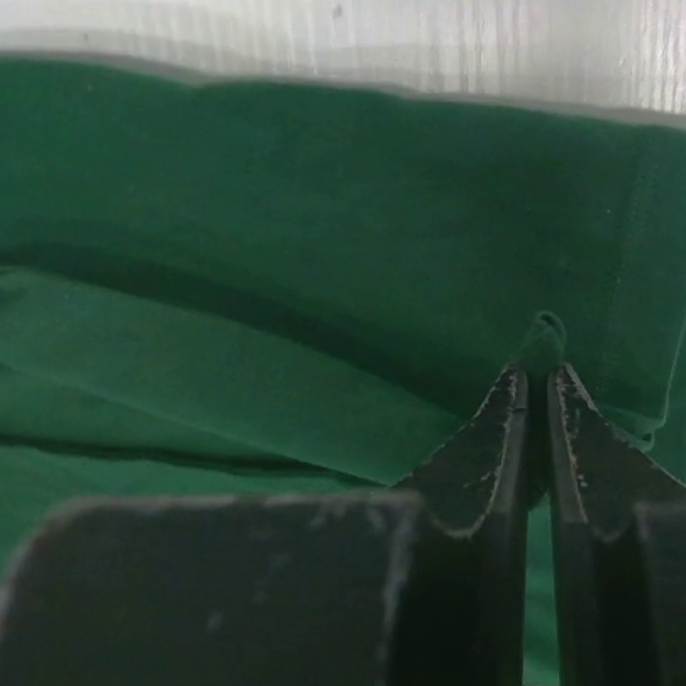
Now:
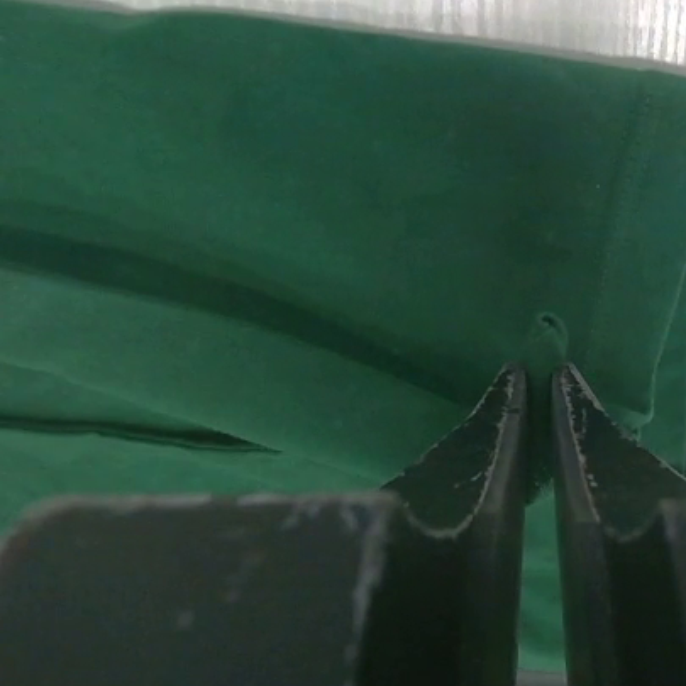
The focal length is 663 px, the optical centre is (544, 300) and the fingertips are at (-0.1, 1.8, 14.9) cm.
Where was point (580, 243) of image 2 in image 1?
[591, 269]
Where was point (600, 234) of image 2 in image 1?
[610, 262]
